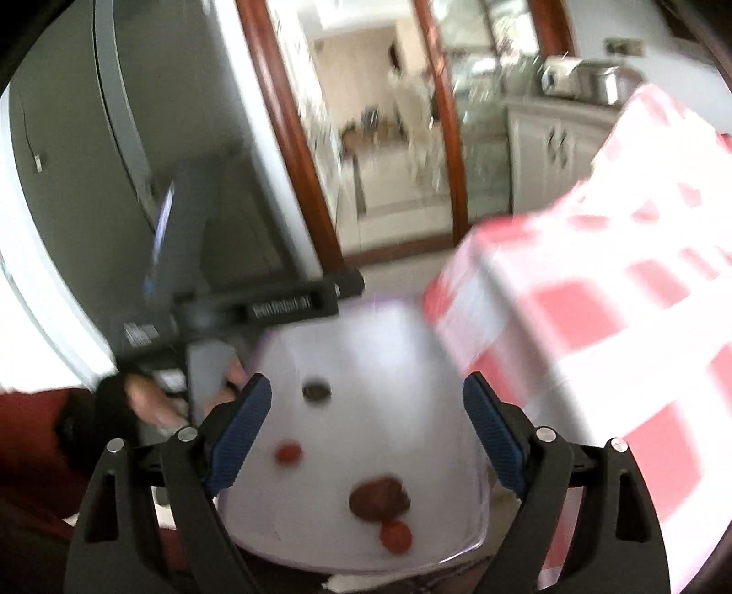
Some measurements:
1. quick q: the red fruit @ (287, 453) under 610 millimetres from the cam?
yes
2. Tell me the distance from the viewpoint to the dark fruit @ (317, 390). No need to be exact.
409 millimetres
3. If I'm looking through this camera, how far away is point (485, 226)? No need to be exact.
242 millimetres
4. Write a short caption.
A gripper reaches over a pale container holding a few small items in a home.
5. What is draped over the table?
a checked cloth
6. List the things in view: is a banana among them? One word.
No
